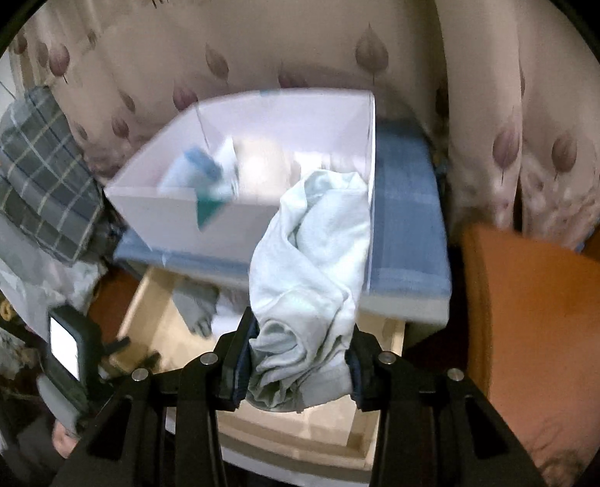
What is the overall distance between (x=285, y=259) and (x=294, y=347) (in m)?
0.033

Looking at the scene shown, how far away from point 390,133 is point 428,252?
27.0 cm

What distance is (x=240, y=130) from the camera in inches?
14.45

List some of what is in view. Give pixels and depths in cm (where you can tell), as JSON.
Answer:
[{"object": "pale bluish-white garment", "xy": [310, 261]}, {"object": "white box", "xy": [237, 222], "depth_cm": 20.7}]

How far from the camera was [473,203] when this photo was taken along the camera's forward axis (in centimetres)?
32.2

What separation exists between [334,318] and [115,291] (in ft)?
3.612

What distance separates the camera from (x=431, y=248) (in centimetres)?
23.9

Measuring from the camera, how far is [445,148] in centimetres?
39.4

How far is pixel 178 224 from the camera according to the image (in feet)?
0.762

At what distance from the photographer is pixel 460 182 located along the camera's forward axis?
31.2 centimetres

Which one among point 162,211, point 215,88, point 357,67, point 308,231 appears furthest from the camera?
point 215,88

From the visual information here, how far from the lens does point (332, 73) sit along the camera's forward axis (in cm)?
32.5

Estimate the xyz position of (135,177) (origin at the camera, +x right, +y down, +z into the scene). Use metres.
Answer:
(-0.219, -0.091, 0.255)

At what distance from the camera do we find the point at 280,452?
7.50 inches

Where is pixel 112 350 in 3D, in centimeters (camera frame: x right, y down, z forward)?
(-26.6, 14.9, 23.2)

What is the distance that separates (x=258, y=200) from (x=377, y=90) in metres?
0.327

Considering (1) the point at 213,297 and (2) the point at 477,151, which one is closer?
(2) the point at 477,151

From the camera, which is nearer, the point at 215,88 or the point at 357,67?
the point at 357,67
